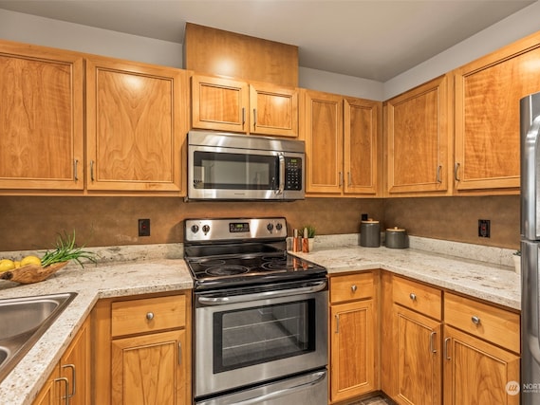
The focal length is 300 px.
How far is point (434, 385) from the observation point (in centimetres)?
163

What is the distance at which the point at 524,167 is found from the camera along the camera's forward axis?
3.49 ft

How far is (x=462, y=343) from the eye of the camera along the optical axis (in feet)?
4.87

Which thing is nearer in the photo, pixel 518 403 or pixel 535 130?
pixel 535 130

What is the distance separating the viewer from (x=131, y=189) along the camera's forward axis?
1790mm

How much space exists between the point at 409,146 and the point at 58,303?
2313 mm

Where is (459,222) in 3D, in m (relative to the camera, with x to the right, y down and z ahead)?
(1.39, 0.15, 2.20)

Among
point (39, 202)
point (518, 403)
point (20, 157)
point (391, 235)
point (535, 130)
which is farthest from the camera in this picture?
point (391, 235)

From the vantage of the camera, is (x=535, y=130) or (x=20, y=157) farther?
(x=20, y=157)

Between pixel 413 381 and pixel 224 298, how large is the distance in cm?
123

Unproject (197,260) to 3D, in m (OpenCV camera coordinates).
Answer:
(-0.49, 0.40, 2.06)

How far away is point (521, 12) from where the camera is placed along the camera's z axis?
1.79 metres

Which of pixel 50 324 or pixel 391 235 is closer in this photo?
pixel 50 324

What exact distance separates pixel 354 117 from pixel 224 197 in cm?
124

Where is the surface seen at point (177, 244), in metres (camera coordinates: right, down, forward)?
(-0.66, 0.30, 2.16)

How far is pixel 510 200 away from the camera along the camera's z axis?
188 cm

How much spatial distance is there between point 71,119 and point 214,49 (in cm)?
99

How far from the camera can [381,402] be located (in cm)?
201

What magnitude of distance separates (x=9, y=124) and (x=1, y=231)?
676mm

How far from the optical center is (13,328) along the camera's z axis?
4.02 feet

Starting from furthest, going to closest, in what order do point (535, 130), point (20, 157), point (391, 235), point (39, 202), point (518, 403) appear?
point (391, 235), point (39, 202), point (20, 157), point (518, 403), point (535, 130)

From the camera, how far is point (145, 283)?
1.51 metres

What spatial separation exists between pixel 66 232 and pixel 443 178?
245 cm
